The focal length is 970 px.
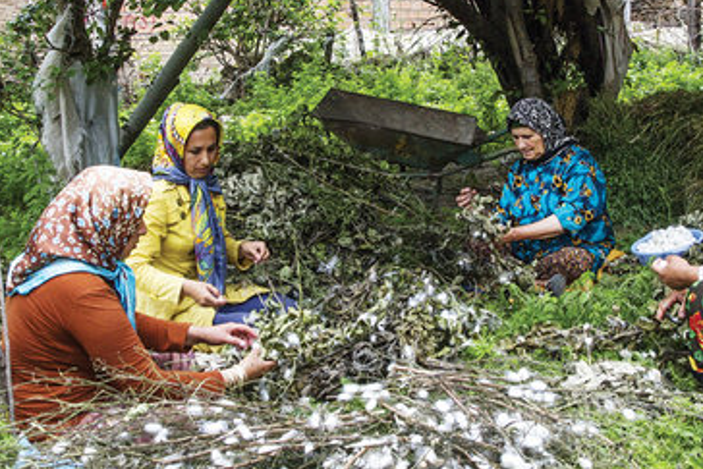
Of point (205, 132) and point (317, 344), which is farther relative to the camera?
point (205, 132)

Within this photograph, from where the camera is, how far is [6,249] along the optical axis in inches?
246

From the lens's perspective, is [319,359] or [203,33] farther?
[203,33]

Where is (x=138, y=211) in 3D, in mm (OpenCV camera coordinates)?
(-741, -81, 3455)

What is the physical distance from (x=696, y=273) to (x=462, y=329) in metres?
1.02

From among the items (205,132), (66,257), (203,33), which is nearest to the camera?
(66,257)

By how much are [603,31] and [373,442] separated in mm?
4773

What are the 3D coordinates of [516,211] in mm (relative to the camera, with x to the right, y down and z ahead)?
(964, -135, 5616)

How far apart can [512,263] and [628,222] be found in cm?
146

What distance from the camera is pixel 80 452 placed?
9.85 feet

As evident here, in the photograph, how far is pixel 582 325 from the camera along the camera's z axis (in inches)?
176

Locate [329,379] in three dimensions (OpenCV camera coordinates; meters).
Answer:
(-0.09, 0.58, 3.89)

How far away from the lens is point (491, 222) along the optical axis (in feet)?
17.5

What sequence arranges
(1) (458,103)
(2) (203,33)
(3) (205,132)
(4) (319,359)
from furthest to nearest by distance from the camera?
(1) (458,103) > (2) (203,33) > (3) (205,132) > (4) (319,359)

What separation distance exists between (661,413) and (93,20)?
4.18m

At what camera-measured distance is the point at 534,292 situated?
5064 mm

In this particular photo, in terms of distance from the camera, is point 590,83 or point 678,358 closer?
point 678,358

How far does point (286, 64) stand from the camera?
36.6 ft

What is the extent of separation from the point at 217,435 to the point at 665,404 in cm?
163

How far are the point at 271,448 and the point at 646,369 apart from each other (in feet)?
5.68

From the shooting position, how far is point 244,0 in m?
10.4

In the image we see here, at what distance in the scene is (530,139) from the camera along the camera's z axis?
5.44 m

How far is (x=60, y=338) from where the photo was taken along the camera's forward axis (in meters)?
3.37
